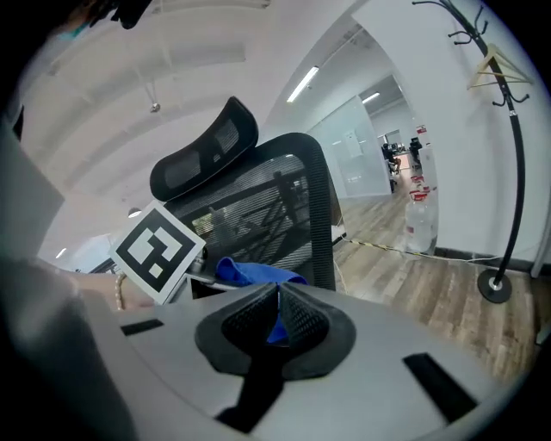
The distance from the camera to the cloth near (250,272) is 157mm.
The distance between the lens and the spot at pixel (252,185) is 264mm.
Seen from the camera, the spot at pixel (229,108) lies at a depth of 213mm.
The estimated distance from the spot at pixel (252,185) to the cloth near (250,272) is 176mm.
Seen from the camera, the spot at pixel (373,289) lies at a depth of 801mm.
Seen from the camera, the spot at pixel (291,174) lies at a depth of 237mm.
